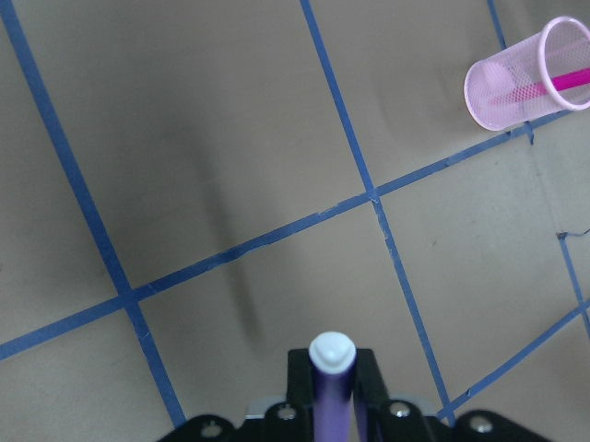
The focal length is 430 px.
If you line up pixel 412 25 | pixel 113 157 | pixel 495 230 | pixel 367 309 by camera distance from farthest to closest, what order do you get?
pixel 495 230, pixel 412 25, pixel 367 309, pixel 113 157

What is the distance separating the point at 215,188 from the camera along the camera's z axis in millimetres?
365

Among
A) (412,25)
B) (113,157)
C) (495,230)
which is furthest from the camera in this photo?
(495,230)

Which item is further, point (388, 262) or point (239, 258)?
point (388, 262)

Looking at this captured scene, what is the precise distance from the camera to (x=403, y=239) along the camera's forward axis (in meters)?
0.442

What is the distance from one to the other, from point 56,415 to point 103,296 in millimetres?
91

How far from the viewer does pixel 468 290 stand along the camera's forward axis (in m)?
0.476

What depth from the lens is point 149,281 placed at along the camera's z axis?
0.343 metres

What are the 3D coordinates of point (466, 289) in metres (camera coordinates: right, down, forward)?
(0.180, 0.076, 0.474)

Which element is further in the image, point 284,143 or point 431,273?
point 431,273

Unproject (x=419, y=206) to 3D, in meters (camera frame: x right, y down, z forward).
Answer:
(0.123, -0.015, 0.451)

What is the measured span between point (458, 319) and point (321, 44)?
12.62 inches

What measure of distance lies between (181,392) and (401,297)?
227 millimetres

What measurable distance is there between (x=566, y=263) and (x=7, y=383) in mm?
594

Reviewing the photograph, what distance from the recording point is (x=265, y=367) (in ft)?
1.248

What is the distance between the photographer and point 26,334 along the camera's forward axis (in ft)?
1.012

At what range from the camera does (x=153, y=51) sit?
0.346 metres

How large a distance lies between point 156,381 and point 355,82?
1.058 feet

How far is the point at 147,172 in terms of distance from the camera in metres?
0.344

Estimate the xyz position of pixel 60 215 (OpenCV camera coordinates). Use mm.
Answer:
(-179, -4, 318)

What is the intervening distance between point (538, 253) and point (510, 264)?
1.96 inches

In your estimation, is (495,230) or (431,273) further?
(495,230)

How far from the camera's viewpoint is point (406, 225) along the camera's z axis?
44.3cm
